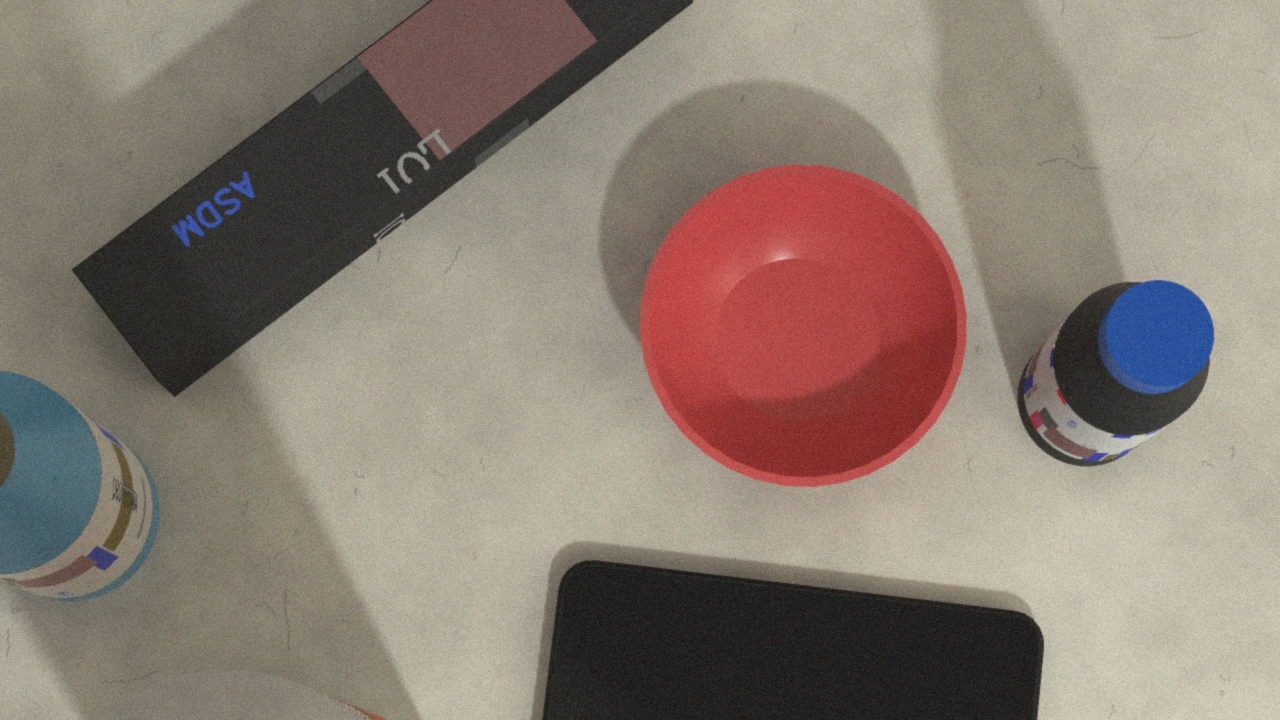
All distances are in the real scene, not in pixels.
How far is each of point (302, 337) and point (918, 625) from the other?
216 mm

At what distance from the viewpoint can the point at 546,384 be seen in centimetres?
88.2

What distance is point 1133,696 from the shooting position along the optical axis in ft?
2.847

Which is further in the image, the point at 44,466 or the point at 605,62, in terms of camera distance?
the point at 605,62

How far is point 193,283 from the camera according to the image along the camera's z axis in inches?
33.38

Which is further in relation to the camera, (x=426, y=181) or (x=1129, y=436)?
(x=426, y=181)

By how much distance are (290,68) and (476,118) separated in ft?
0.256

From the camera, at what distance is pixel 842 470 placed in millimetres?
849

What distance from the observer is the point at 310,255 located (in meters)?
0.850

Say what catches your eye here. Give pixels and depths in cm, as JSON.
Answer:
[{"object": "bowl", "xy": [803, 325], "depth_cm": 88.2}]

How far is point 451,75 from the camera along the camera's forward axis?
0.859 metres

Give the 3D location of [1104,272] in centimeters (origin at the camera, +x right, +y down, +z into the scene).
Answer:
(15.0, -2.8, 89.0)

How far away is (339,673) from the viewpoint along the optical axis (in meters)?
0.867

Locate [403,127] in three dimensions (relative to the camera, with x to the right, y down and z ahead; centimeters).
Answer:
(-7.4, -7.2, 85.7)

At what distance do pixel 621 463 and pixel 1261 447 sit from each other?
8.06 inches

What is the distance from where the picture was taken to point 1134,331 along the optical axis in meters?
0.762

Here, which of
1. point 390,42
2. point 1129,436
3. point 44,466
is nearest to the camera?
point 44,466

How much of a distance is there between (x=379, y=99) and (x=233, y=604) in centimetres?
16.6
